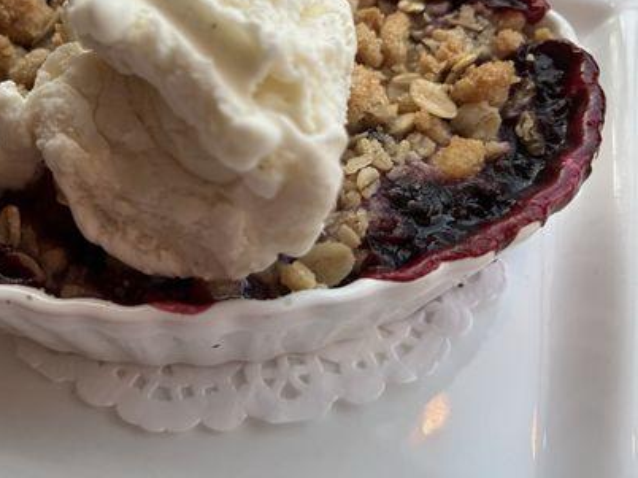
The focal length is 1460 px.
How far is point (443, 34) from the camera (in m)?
0.34
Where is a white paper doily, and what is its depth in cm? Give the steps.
Position in the image: (275, 375)
Edge pixels: (37, 370), (499, 294)
Size in the image = sqrt((499 - 37)^2 + (370 - 294)^2) = 468 px
Real size: about 9.8 cm
Distance = focal length * real size / size in the image = 1460 * 9.8 / 468 = 30.6 cm
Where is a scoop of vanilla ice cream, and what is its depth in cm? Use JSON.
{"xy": [189, 97], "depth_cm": 26.2}
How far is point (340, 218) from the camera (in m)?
0.30
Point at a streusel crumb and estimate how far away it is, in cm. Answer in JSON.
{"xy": [15, 7], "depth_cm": 34.4}
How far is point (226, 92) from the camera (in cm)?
25.9
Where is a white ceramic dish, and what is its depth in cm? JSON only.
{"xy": [161, 326], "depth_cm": 28.3}
